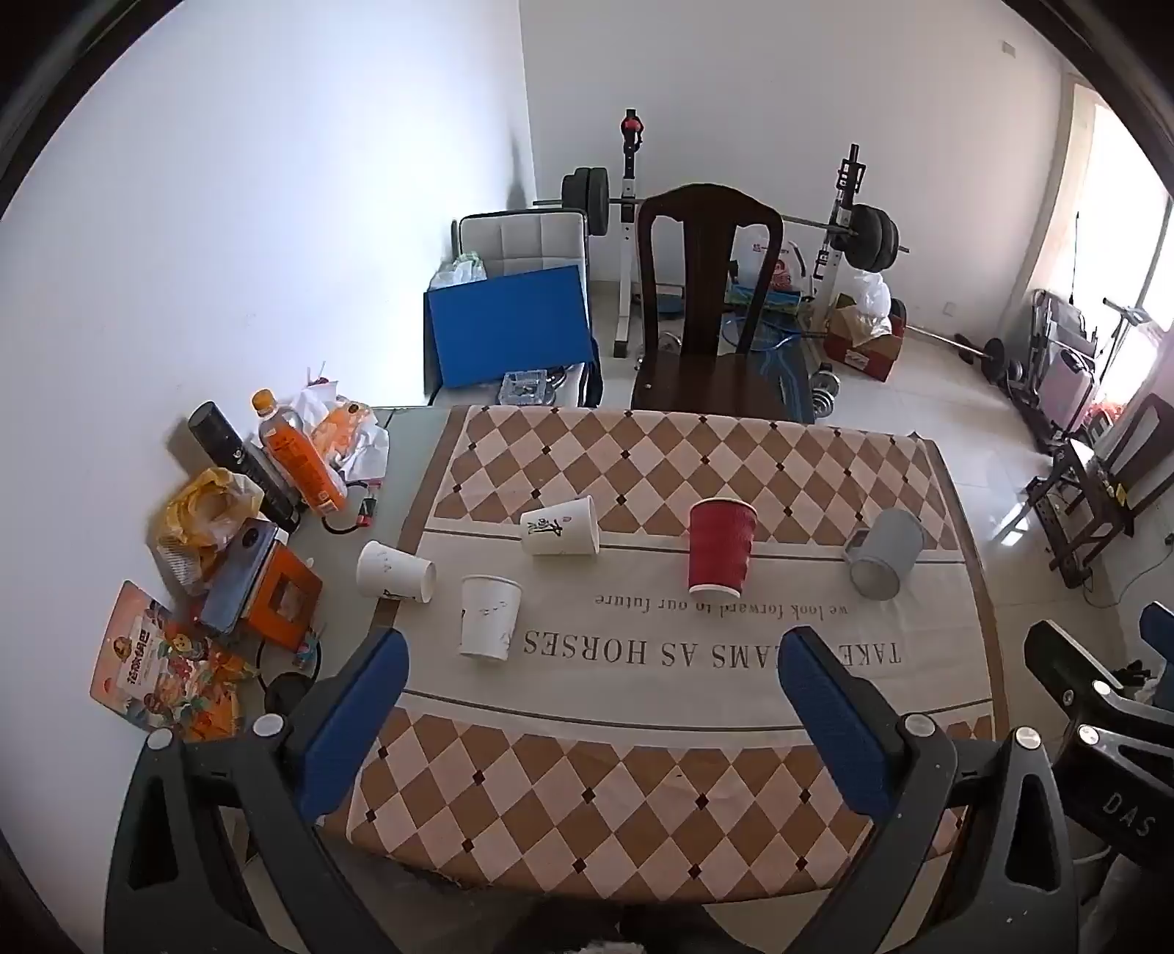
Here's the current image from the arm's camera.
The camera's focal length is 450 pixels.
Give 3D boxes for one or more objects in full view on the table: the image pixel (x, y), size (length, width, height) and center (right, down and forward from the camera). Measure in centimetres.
1. orange box: [280, 606]; [11.5, 2.1, 11.6]; [-39.2, 16.0, 47.6] cm
2. gray mug: [879, 557]; [10.5, 9.2, 8.1]; [39.3, 9.9, 50.4] cm
3. white paper cup: [490, 605]; [8.5, 6.1, 6.7]; [-10.8, 16.6, 48.7] cm
4. white paper cup: [382, 570]; [8.8, 5.9, 7.0]; [-23.7, 12.8, 52.3] cm
5. red paper cup: [722, 530]; [11.1, 7.8, 8.4]; [16.0, 9.5, 51.9] cm
6. white paper cup: [571, 527]; [9.6, 5.1, 7.2]; [-3.3, 7.2, 55.6] cm

